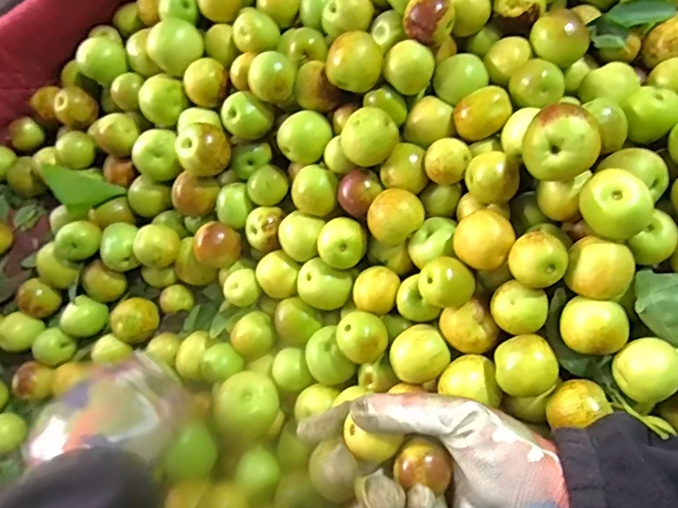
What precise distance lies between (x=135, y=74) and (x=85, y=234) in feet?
0.483

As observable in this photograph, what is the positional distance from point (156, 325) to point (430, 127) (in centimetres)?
29.1

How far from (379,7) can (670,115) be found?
0.227m

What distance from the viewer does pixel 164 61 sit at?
1.423 ft

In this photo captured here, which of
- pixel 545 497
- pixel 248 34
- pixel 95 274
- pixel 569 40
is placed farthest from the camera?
pixel 95 274

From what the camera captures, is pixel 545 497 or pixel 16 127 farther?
pixel 16 127

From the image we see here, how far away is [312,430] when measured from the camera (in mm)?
290

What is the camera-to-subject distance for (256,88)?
0.388 metres

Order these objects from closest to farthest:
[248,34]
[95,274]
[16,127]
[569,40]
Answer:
[569,40] < [248,34] < [95,274] < [16,127]

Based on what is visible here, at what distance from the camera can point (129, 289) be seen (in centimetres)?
48.9

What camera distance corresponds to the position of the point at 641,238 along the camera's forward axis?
304 mm

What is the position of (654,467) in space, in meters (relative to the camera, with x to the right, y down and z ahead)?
(0.151, 0.102, 0.239)

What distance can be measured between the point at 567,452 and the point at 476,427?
1.90 inches

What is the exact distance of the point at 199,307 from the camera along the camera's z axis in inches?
18.66

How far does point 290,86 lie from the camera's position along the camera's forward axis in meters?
0.386

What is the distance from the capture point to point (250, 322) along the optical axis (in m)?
0.418

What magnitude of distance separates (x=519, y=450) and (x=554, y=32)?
0.902 feet

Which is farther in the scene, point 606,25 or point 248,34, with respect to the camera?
point 248,34

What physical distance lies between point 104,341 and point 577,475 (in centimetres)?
39.0

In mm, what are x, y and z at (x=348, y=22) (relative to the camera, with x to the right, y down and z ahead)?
(7, -178, 393)

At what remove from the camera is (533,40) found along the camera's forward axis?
36.0cm

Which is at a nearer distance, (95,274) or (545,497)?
(545,497)

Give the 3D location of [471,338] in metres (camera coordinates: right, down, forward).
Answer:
(0.087, 0.056, 0.334)
